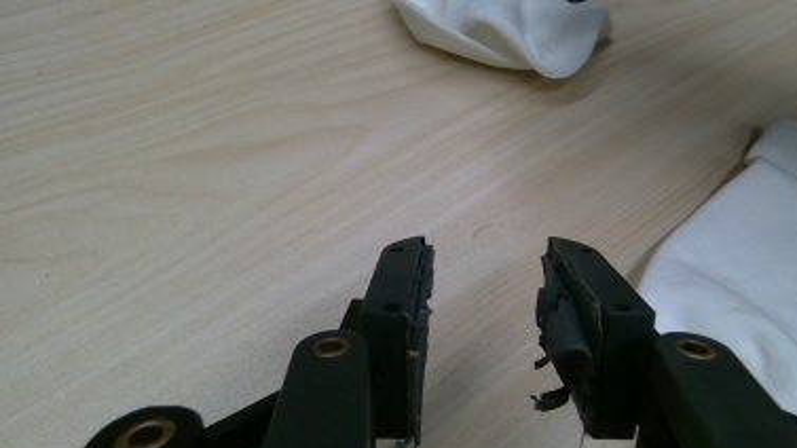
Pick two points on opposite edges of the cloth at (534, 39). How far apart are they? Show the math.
True size ≈ 7.9 cm
Edges: (417, 39), (601, 39)
Apparent size = 601 - 417 = 184 px
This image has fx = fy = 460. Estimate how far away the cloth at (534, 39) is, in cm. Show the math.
Distance from the camera = focal length × true size / apparent size = 460 × 7.9 / 184 = 19.8 cm
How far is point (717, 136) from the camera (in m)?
0.203
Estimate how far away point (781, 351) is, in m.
0.143
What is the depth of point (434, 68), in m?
0.196
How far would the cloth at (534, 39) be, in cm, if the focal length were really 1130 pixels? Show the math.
Distance from the camera = focal length × true size / apparent size = 1130 × 7.9 / 184 = 48.5 cm
